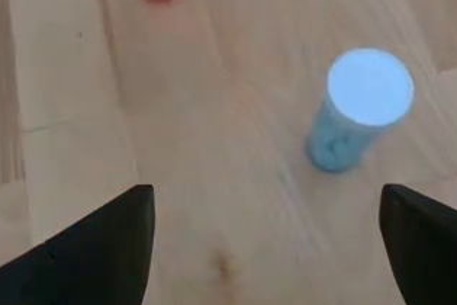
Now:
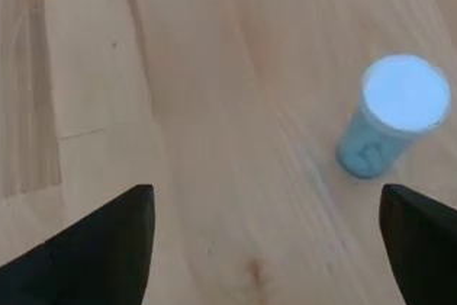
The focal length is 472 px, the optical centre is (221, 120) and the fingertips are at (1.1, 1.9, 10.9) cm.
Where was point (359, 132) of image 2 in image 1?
[327, 126]
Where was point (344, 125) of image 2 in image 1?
[314, 118]
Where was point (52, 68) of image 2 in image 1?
[17, 59]
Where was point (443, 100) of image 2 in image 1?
[408, 95]
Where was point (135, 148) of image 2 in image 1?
[103, 142]
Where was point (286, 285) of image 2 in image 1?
[254, 279]
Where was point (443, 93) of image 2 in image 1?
[407, 87]
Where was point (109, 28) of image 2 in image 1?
[75, 18]
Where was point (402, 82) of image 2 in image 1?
[367, 76]
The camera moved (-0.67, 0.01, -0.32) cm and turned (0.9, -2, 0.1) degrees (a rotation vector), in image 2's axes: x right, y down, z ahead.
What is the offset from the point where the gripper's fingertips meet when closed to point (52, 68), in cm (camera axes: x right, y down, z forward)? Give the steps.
Match in image 1: (17, 59)
Lens distortion: small, but the shift is too small to rely on once the turn is undone
Depth by eye: about 22.6 cm
Right of the camera = (x - centre x) * depth / focal length = (52 - 221) * 22.6 / 472 = -8.1 cm
Down from the camera = (y - centre y) * depth / focal length = (68 - 120) * 22.6 / 472 = -2.5 cm
From the fingertips = (right, down, depth) - fingertips = (-8.1, -2.5, 22.6) - (1.1, 1.9, 10.9) = (-9.2, -4.4, 11.7) cm
Between the fingers? no
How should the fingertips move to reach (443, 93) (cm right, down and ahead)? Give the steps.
Match in image 1: (407, 87)
Lens distortion: small
Corrected for the turn = (407, 87) rotated by (-0.9, 2, -0.1) degrees = (426, 94)
Shift in x = 426 - 443 = -17 px
Pixels from centre = 426 - 221 = 205 px
Depth = (focal length * move right - pixels from centre * move ahead) / shift = (472 * (-0.67) - 205 * (-0.32)) / (-17) = (-316.24 - (-65.6)) / (-17) = -250.64 / (-17) = 14.7 cm
Right of the camera = (x - centre x) * depth / focal length = (443 - 221) * 14.7 / 472 = 6.9 cm
Down from the camera = (y - centre y) * depth / focal length = (93 - 120) * 14.7 / 472 = -0.8 cm
From the fingertips = (right, down, depth) - fingertips = (6.9, -0.8, 14.7) - (1.1, 1.9, 10.9) = (5.8, -2.7, 3.8) cm
Between the fingers? no
